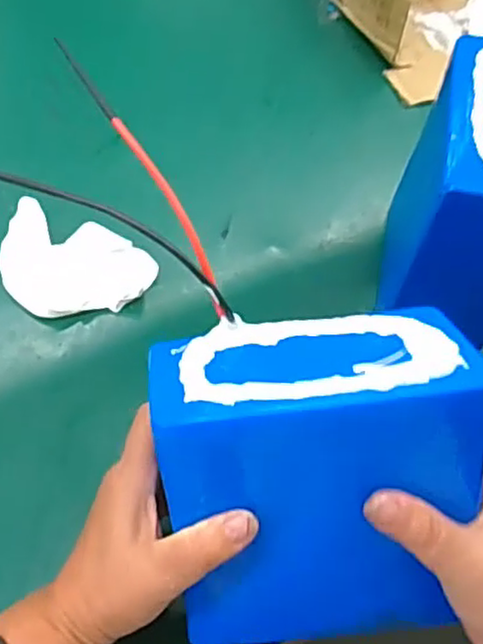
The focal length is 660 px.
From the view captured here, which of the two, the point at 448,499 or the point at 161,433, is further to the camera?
the point at 448,499

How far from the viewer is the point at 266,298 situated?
0.51 m

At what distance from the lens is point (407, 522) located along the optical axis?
0.942 ft

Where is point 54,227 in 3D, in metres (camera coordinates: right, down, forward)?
(-0.147, -0.071, 0.504)

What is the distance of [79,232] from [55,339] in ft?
0.29

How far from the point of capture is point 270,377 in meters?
0.29

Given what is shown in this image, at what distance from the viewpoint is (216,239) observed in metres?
0.54

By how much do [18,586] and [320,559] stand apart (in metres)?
0.19

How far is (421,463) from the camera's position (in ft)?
0.95

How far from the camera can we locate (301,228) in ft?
1.83

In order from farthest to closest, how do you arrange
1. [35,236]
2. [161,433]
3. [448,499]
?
[35,236] → [448,499] → [161,433]

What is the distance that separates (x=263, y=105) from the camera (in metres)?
0.66

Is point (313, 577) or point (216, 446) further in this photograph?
point (313, 577)

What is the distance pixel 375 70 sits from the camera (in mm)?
667

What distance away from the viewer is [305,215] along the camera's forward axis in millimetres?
568

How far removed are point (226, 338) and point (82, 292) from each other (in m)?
0.21

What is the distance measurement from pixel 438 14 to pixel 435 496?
22.42 inches

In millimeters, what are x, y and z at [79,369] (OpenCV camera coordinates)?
(-117, 35, 462)

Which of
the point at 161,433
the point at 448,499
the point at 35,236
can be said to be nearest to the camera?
the point at 161,433

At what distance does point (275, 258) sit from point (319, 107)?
7.62 inches

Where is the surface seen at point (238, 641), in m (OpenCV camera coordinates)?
(-0.002, 0.164, 0.328)

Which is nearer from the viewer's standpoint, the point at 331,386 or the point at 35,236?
the point at 331,386

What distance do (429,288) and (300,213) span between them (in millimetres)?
177
